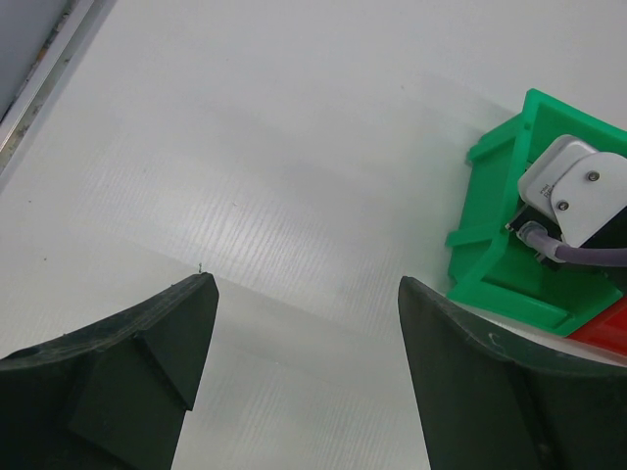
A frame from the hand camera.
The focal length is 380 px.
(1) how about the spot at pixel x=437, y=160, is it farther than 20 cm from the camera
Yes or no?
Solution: Yes
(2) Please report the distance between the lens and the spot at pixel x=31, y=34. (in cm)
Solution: Roughly 31.8 cm
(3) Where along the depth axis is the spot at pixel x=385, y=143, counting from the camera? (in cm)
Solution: Roughly 36.3 cm
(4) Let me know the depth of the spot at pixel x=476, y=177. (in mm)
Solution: Roughly 353 mm
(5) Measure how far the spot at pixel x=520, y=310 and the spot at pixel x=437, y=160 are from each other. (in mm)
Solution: Roughly 156 mm
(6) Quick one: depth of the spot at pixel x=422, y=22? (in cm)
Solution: Roughly 39.0 cm
